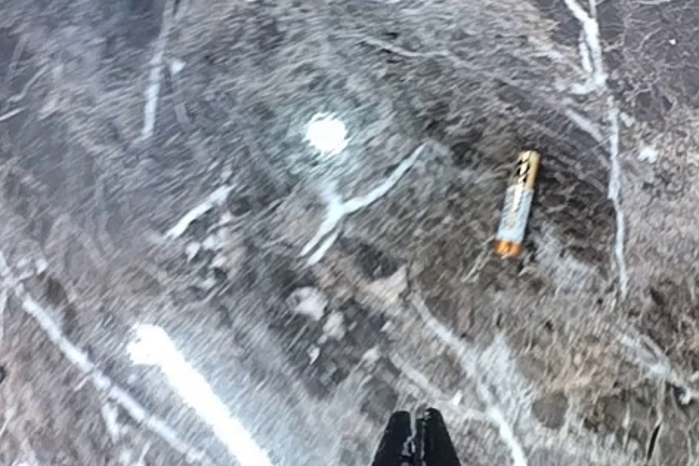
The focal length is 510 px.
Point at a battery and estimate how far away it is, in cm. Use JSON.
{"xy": [520, 190], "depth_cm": 20.5}
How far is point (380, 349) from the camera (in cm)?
20.1
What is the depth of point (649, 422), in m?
0.18
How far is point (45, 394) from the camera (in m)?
0.21
